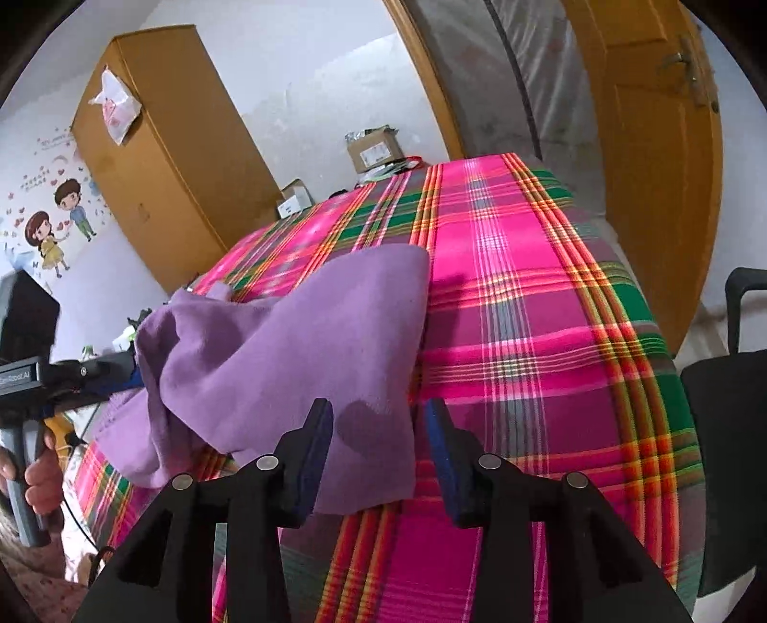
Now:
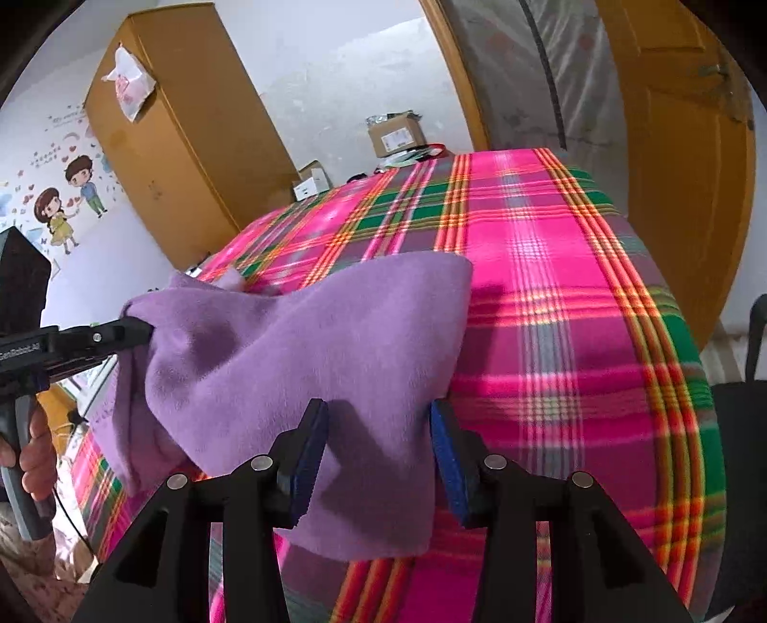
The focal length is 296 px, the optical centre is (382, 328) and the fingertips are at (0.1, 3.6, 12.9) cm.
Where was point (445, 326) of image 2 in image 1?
[410, 304]
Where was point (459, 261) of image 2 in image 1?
[418, 251]
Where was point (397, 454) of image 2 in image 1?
[378, 421]
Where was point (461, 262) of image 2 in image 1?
[421, 252]
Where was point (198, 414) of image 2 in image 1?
[207, 403]
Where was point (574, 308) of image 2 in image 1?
[529, 286]
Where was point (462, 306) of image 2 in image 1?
[423, 290]
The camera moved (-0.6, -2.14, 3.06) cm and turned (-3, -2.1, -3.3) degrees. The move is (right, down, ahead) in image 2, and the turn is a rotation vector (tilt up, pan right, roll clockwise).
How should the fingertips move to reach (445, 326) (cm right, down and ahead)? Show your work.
Match in image 1: (410, 304)
Lens distortion: small
Without the rotation = (410, 304) rotated by (3, 2.1, 3.3) degrees = (423, 290)
Parallax in y = 290 - 326 = -36 px
Pixels from centre = 290 - 328 = -38 px
Depth = (focal length × move down - pixels from centre × move ahead) / parallax = (296 × (-2.14) - (-38) × 3.06) / (-36) = (-633.44 - (-116.28)) / (-36) = -517.16 / (-36) = 14.4 cm
Right of the camera = (x - centre x) × depth / focal length = (445 - 382) × 14.4 / 296 = 3.1 cm
Down from the camera = (y - centre y) × depth / focal length = (326 - 328) × 14.4 / 296 = -0.1 cm
From the fingertips = (right, down, depth) - fingertips = (3.1, -0.1, 14.4) - (0.1, 3.6, 12.9) = (3.0, -3.7, 1.5) cm
Between the fingers? no
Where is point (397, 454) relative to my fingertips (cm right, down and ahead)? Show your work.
Match in image 1: (378, 421)
Lens distortion: too large to triangulate
Estimated depth ≈ 11.8 cm
Right of the camera ≈ 0.6 cm
Down from the camera ≈ 5.3 cm
From the fingertips = (right, down, depth) - fingertips = (0.6, 5.3, 11.8) - (0.1, 3.6, 12.9) = (0.5, 1.7, -1.1) cm
Between the fingers? maybe
